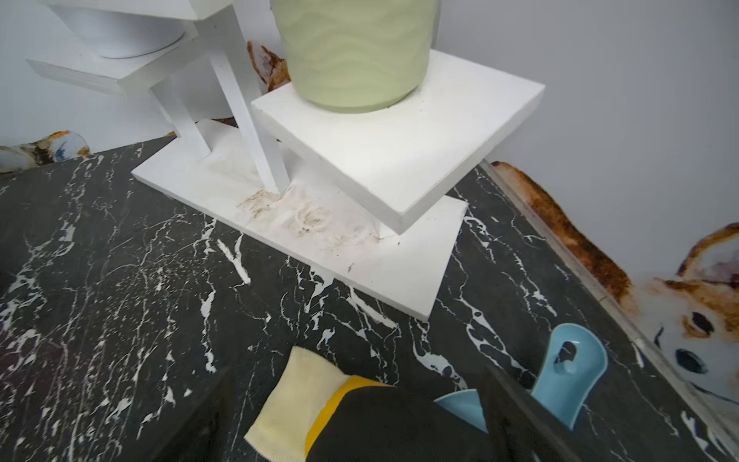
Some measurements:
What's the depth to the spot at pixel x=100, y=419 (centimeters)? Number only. 22.7
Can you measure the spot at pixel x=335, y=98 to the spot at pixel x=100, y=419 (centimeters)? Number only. 32.2
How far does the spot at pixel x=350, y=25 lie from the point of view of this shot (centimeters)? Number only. 13.4
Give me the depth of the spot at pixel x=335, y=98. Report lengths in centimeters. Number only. 16.6
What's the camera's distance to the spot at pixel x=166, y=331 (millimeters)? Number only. 268
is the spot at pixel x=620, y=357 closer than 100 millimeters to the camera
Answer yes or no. No
